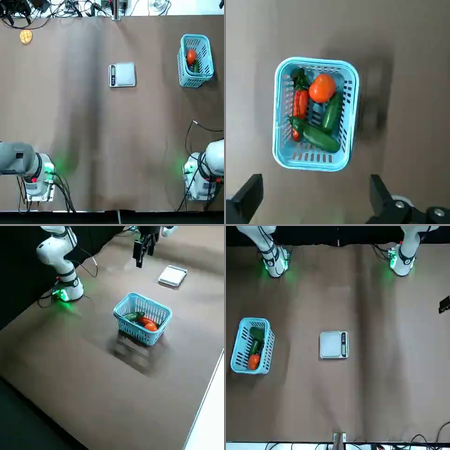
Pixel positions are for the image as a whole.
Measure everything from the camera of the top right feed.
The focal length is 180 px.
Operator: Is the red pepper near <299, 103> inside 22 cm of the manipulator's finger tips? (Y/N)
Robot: N.
